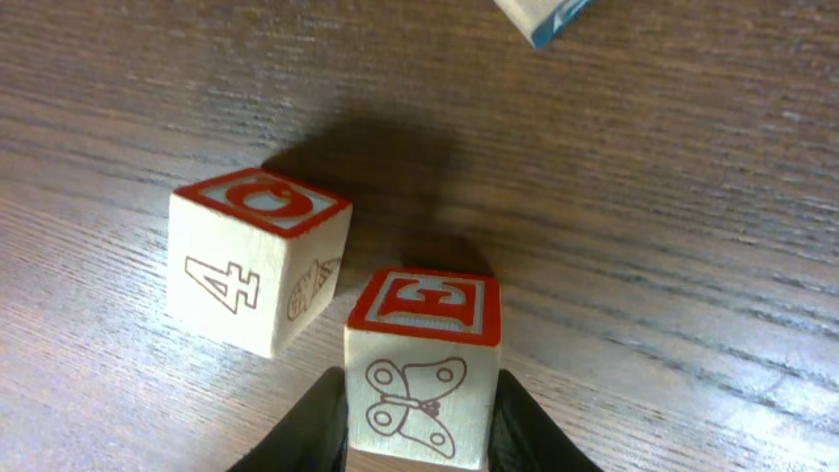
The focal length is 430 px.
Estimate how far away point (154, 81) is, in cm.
11.4
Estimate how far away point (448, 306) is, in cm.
9.0
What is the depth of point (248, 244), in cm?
8.5
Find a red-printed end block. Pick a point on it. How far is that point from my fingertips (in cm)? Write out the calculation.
Where the fingertips would meet: at (414, 390), depth: about 9.5 cm
Red-printed end block: at (417, 302), depth: about 9.0 cm
Forward = object depth - fingertip depth = 9.0 - 9.5 = -0.5 cm
Right of the fingertips: about 0.1 cm
Down from the fingertips: about -2.1 cm
Total distance = sqrt(forward^2 + right^2 + down^2) = sqrt((-0.5)^2 + 0.1^2 + (-2.1)^2) = 2.2 cm
